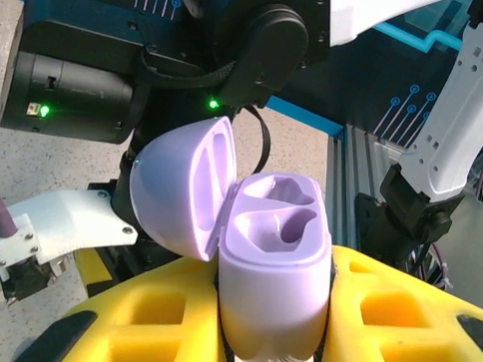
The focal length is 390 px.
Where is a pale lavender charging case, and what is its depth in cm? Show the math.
Pixel: (265, 221)
Edge pixels: (174, 130), (322, 331)
Span in the image = √((322 - 174)² + (331 - 130)²) = 250 px
Physical span ≈ 4.8 cm
Distance = focal length × physical span / span in the image = 390 × 4.8 / 250 = 7.5 cm
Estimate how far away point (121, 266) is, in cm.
22.7
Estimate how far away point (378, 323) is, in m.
0.069
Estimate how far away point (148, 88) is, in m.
0.200
